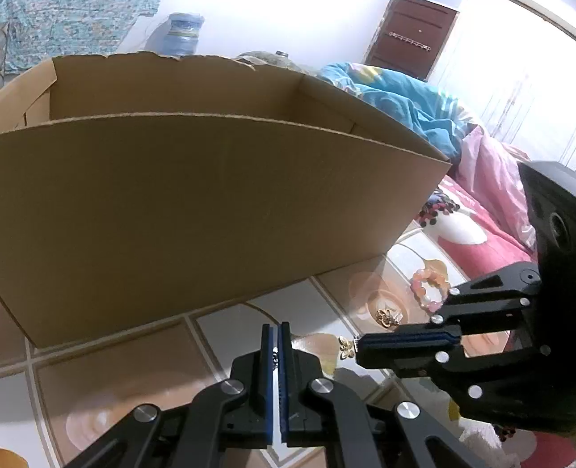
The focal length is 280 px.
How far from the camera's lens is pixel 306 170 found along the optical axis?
0.362ft

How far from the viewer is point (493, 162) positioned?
526 mm

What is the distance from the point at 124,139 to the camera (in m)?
0.062

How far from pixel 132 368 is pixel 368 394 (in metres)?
0.137

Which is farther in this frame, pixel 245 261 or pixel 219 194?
pixel 245 261

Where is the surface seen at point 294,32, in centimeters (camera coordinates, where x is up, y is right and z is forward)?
(179.8, 8.8, 195.3)

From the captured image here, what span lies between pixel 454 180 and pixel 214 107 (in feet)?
2.040

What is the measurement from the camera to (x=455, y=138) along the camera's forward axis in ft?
2.004

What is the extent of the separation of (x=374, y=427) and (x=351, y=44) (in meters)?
3.146

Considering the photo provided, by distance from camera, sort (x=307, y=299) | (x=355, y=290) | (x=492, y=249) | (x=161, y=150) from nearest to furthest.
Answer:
(x=161, y=150), (x=307, y=299), (x=355, y=290), (x=492, y=249)

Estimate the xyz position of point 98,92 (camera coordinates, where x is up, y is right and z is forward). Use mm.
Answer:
(143, -175, 191)

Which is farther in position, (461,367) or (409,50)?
(409,50)

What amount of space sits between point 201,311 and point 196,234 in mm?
64

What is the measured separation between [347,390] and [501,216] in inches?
26.35

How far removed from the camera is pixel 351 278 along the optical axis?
0.218m

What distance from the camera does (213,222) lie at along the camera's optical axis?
0.105m

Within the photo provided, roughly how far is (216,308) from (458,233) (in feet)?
1.163

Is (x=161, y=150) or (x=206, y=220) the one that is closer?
(x=161, y=150)

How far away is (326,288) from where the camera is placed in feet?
0.654

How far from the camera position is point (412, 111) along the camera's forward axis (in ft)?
2.164

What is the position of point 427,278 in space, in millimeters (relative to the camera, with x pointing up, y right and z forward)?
(-42, 145, 255)

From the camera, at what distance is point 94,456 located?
36 mm

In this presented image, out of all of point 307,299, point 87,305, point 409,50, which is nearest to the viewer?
point 87,305
